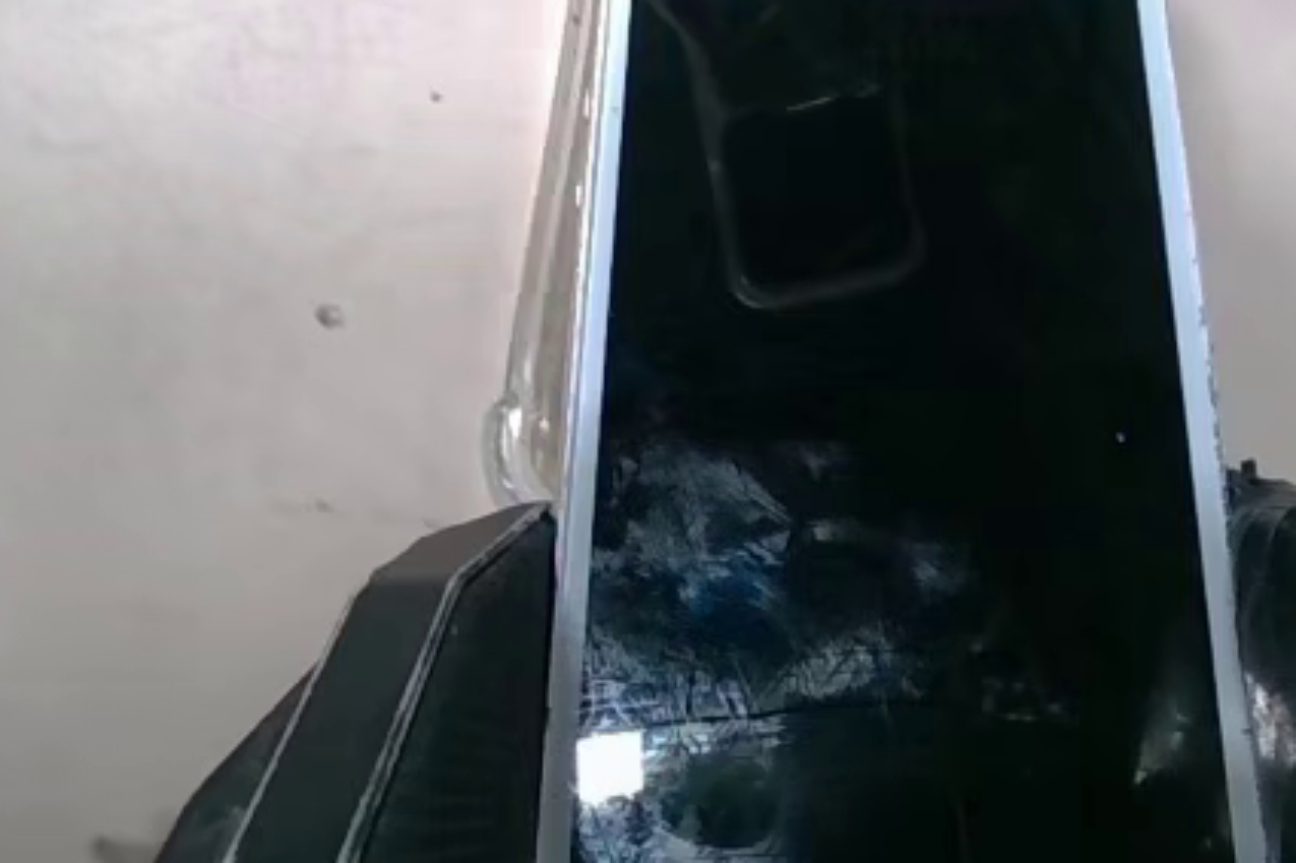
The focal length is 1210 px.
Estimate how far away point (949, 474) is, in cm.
9.5
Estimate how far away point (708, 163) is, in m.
0.106
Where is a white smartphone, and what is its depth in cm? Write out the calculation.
Location: (895, 474)
Opposite edges: (556, 508), (1221, 512)
Span in the image = sqrt((1221 - 556)^2 + (512 - 508)^2) = 665 px
True span ≈ 5.1 cm
Depth = focal length * true span / span in the image = 1210 * 5.1 / 665 = 9.3 cm
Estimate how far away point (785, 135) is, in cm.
10.7
